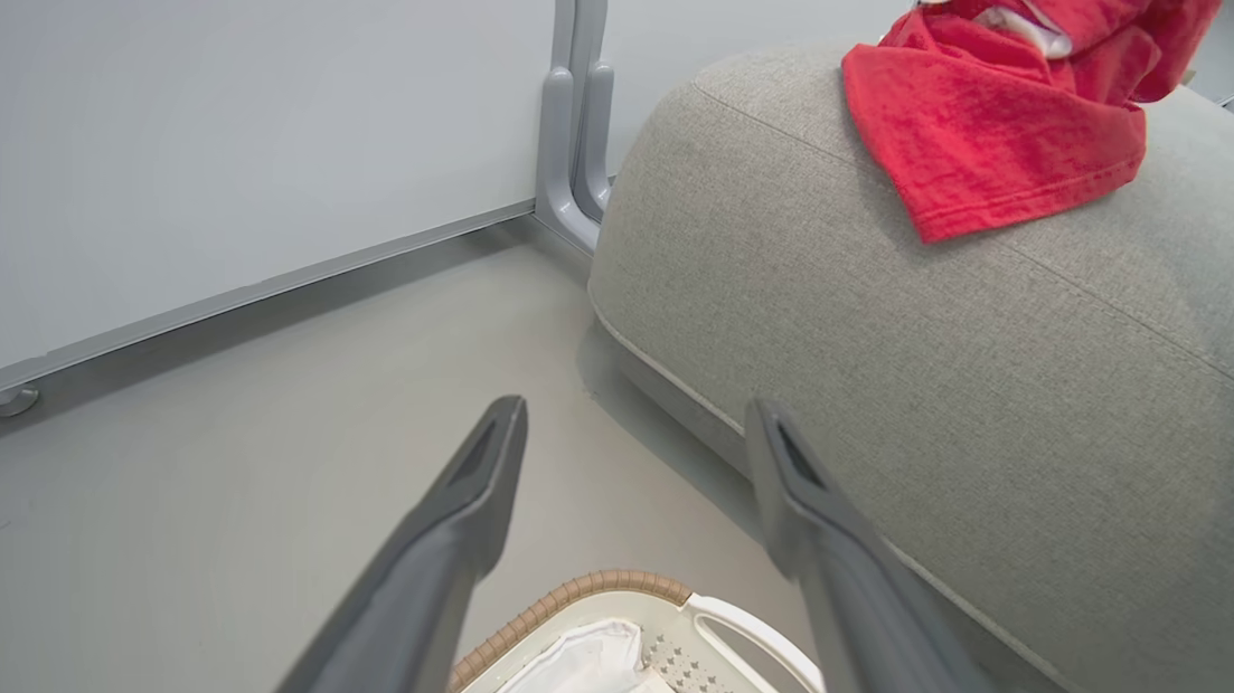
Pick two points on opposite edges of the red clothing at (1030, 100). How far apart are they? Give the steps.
Physical size: about 18.1 cm
Endpoints: (861, 137), (1184, 67)
Apparent size = sqrt((1184 - 861)^2 + (137 - 67)^2) = 330 px
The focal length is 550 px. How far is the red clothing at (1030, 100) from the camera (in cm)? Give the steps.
Depth = focal length * physical size / apparent size = 550 * 18.1 / 330 = 30.2 cm
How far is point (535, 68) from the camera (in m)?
0.562
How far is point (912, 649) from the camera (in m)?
0.064
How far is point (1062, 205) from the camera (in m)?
0.285
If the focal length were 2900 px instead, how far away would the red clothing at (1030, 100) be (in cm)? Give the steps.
Depth = focal length * physical size / apparent size = 2900 * 18.1 / 330 = 159.1 cm
